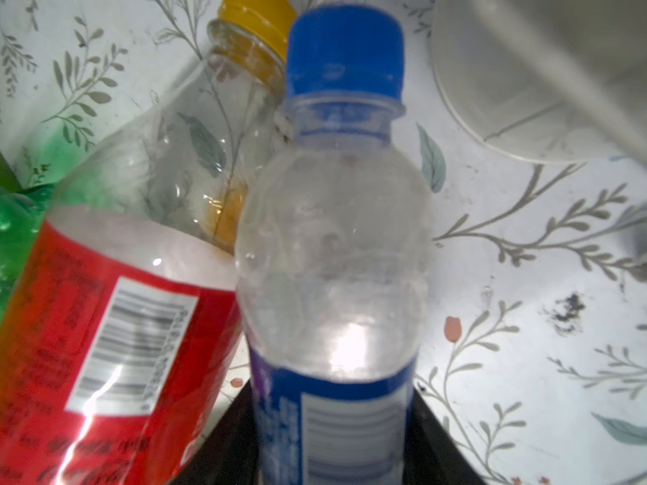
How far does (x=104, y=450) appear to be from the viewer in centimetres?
7.3

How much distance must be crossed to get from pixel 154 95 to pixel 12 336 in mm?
110

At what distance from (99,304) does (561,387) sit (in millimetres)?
167

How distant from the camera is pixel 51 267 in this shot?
2.76 inches

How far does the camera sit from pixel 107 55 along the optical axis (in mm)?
137

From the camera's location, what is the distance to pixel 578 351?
0.108m

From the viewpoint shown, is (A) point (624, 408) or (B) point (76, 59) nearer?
(A) point (624, 408)

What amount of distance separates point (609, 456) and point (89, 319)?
195mm

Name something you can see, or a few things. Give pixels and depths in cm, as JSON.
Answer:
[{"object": "red-labelled bottle", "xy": [95, 336], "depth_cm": 7.0}]

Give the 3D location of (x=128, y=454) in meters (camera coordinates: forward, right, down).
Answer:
(0.077, -0.053, 0.054)

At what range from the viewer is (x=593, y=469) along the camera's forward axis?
115mm

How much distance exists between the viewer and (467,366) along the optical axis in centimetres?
12.1

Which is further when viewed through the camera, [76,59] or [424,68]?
[76,59]

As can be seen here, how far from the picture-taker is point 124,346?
0.239 ft

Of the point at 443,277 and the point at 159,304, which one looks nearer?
the point at 159,304

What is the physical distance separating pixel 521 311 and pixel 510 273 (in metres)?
0.016

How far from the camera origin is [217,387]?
10.1 cm

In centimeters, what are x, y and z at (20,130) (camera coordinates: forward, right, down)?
(15.9, -17.4, -6.0)
